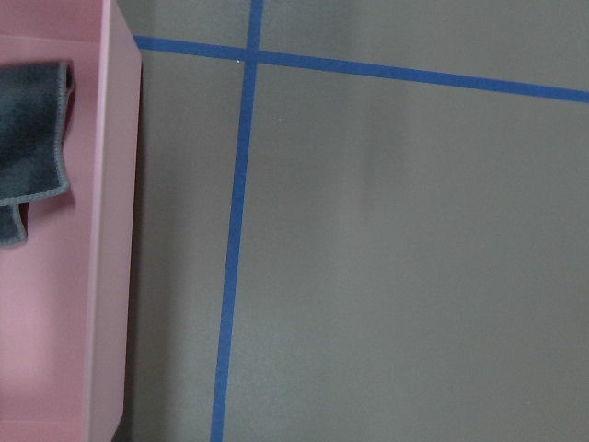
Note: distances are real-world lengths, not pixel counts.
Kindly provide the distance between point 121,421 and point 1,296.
5.4 inches
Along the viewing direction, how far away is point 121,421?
13.6 inches
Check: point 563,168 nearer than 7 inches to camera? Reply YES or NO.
NO
